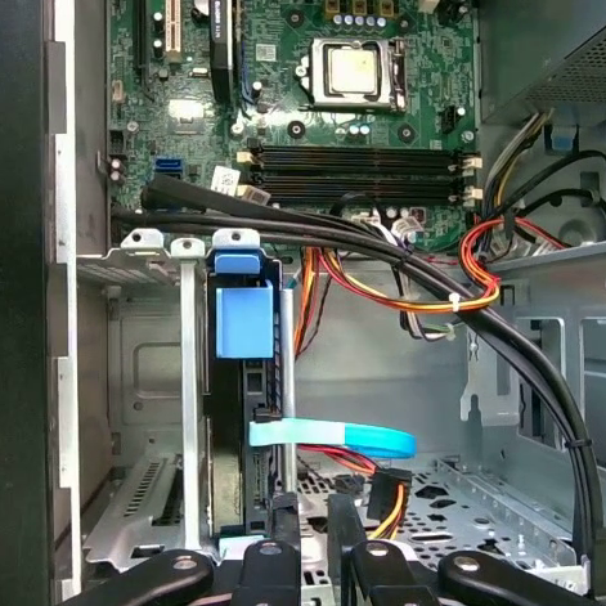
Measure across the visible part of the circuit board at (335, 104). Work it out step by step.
Real size ≈ 24.4 cm
Opposite edges: (110, 104), (474, 104)
Size in pixels = 474 - 110 = 364 px
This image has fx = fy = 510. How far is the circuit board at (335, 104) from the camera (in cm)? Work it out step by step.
Distance = focal length · real size / size in pixels = 510 · 24.4 / 364 = 34.2 cm
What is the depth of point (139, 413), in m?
0.33
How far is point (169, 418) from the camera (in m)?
0.34
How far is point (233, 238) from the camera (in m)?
0.19
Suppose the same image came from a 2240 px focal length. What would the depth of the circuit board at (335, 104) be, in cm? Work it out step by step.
Distance = focal length · real size / size in pixels = 2240 · 24.4 / 364 = 150.2 cm
